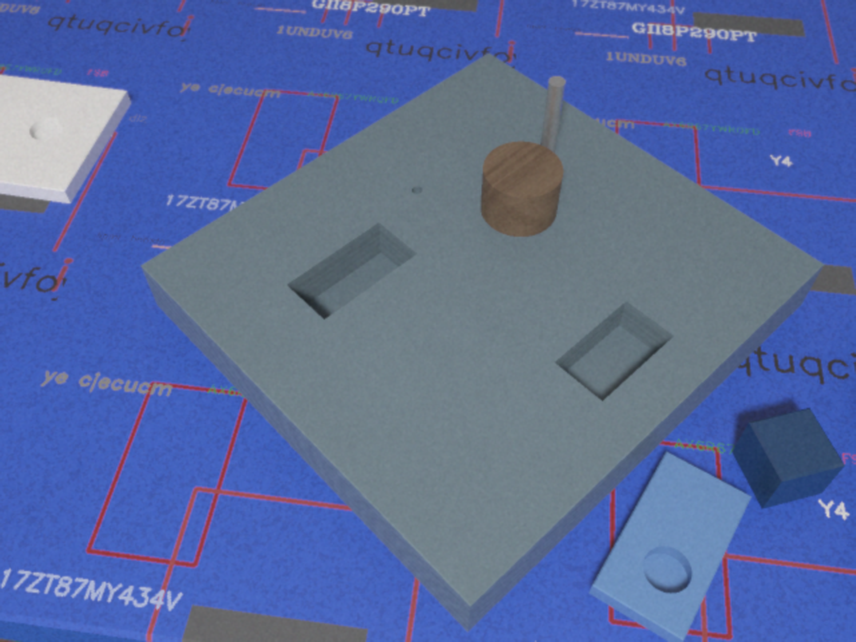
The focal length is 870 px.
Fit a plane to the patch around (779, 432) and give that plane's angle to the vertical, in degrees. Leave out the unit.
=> 90
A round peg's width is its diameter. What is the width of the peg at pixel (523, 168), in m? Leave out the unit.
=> 0.033
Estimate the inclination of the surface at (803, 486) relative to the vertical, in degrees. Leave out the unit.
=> 0
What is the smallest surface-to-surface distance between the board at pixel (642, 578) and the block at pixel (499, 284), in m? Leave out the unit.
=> 0.005
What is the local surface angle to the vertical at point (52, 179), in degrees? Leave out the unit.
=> 90
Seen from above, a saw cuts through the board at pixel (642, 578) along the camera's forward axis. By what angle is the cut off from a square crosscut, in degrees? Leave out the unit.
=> 57
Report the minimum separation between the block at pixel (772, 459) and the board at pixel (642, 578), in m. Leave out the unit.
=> 0.005
